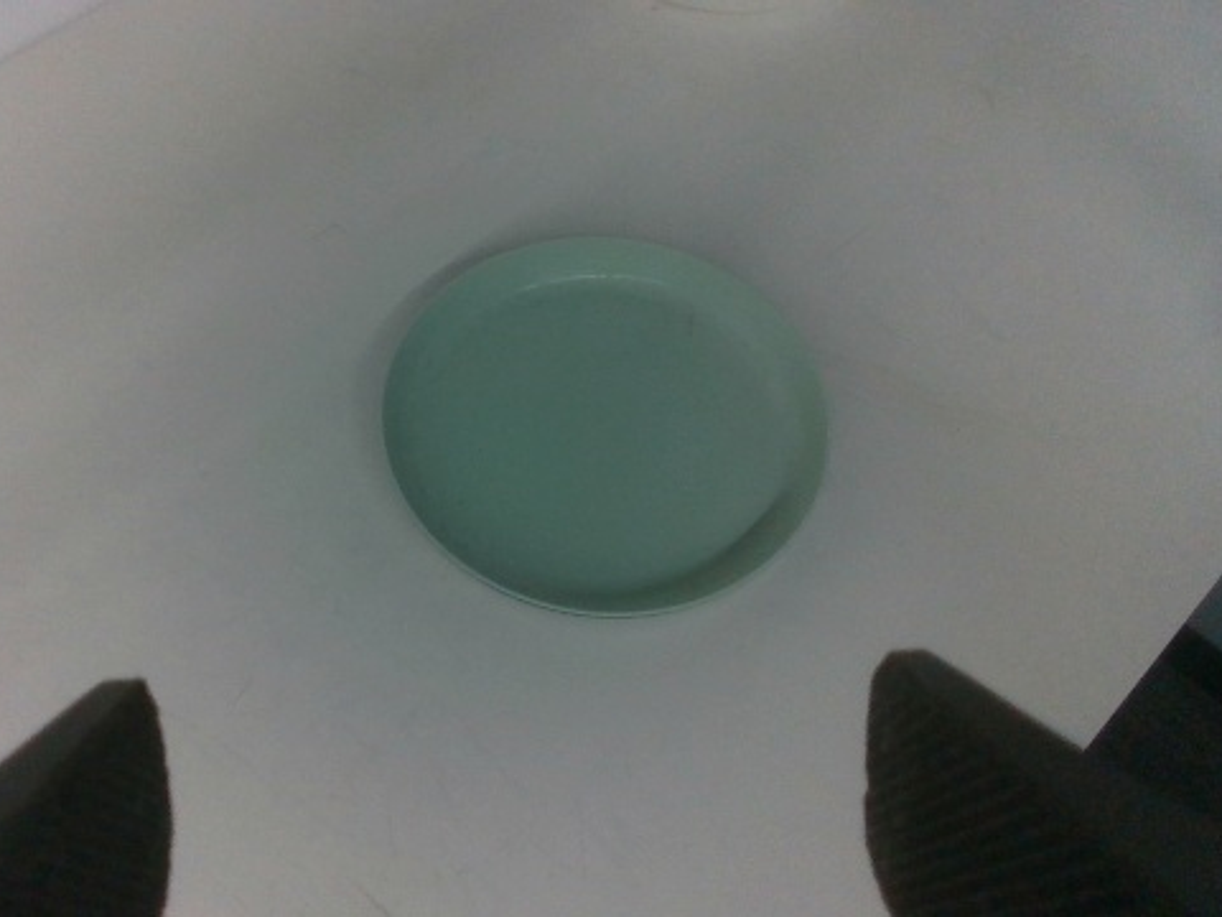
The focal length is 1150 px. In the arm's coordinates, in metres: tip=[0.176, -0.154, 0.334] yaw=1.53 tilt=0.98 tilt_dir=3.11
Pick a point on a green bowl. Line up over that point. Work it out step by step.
Green bowl: pixel (607, 424)
Where the gripper would land: below the image
Error right in the image ≈ 0.040 m
Error up in the image ≈ 0.251 m
Image right, in the arm's axes = (cos(yaw), sin(yaw)) = (cos(1.53), sin(1.53)) = (0.041, 0.999)
Image up, in the arm's axes = (-sin(yaw), cos(yaw)) = (-0.999, 0.041)
Move = error right × image right + error up × image up = 0.040 × (0.041, 0.999) + 0.251 × (-0.999, 0.041) = (-0.249, 0.050) m
Goal = tip + move = (0.176, -0.154) + (-0.249, 0.050) = (-0.073, -0.104) m
Length of the move = √((-0.249)² + 0.050²) = 0.254 m
Already lined up (within 0.02 m)? 0.254 ≥ 0.02, so no
